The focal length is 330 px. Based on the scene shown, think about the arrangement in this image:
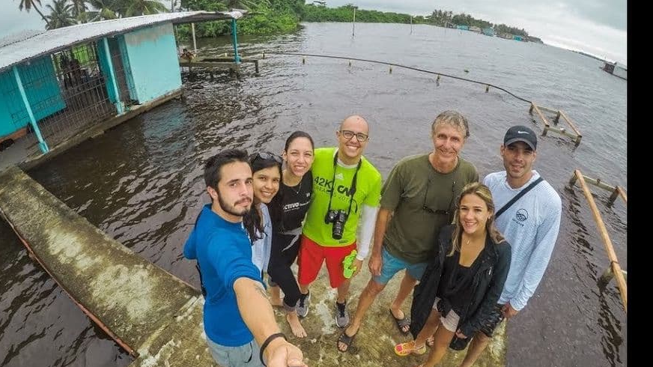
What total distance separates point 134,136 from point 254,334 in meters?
13.2

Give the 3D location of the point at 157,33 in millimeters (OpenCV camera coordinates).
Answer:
(-7894, -6977, 14911)

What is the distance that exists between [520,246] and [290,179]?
213 cm

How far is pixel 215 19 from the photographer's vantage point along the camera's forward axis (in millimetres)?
18729

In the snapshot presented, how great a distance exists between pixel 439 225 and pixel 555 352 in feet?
14.1

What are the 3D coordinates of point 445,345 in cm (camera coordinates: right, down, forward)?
(119, 165, 339)

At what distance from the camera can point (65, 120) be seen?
11921 millimetres

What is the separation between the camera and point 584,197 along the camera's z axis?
474 inches

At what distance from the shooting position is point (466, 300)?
308 cm

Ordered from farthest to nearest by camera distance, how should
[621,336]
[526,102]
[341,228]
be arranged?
[526,102] → [621,336] → [341,228]

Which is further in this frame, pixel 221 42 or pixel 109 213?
pixel 221 42

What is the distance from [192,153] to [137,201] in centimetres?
338

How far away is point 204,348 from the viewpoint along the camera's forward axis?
3.65 metres

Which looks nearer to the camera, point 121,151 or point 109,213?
point 109,213

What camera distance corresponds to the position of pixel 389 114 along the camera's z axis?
18.1 m

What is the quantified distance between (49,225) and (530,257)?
27.2ft

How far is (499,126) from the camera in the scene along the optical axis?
18.7 meters

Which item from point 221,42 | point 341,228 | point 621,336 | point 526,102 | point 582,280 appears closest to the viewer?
point 341,228

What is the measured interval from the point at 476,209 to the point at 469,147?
13698mm

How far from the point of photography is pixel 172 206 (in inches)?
335

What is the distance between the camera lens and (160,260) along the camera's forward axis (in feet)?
21.7

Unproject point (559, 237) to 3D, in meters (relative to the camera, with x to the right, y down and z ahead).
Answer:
(6.16, 1.48, 9.58)

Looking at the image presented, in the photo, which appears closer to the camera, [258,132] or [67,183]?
[67,183]
